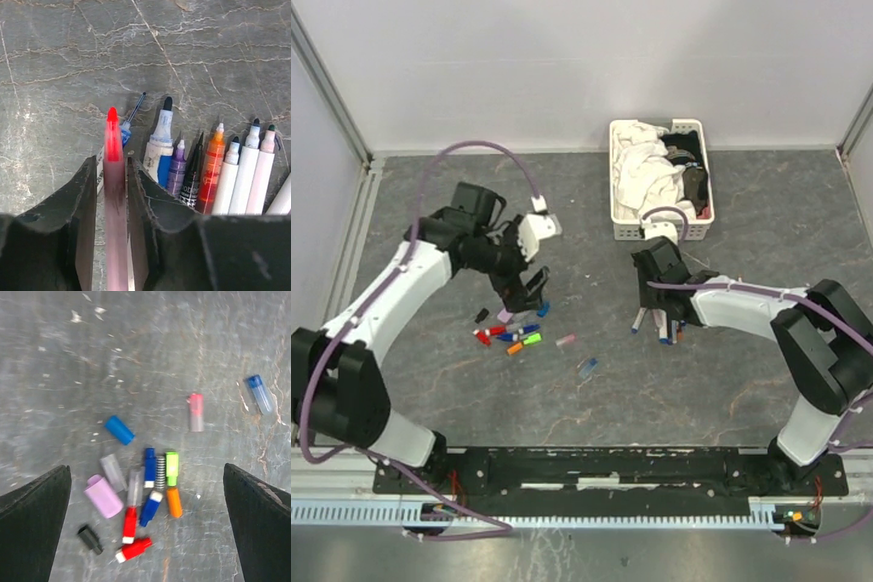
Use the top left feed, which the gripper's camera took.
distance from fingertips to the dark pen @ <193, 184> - 5.0 cm.
